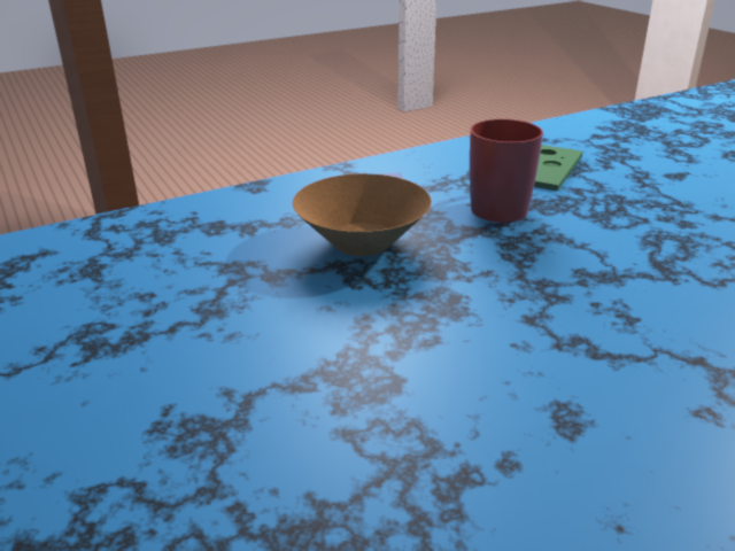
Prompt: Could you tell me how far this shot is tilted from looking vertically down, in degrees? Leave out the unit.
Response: 60

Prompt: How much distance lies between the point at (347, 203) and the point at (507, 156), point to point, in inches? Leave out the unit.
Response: 7

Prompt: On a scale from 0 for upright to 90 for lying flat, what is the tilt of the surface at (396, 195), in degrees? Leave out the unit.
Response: 40

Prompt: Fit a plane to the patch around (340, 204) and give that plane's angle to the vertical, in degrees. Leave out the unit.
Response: 41

